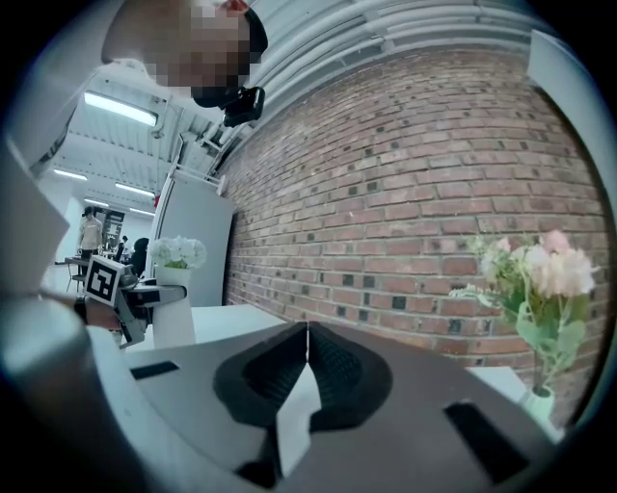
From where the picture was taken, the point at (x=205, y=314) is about 57.5 centimetres away.
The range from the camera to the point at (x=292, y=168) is 82.0 centimetres.
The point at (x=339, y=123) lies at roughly 65.5 centimetres from the camera.
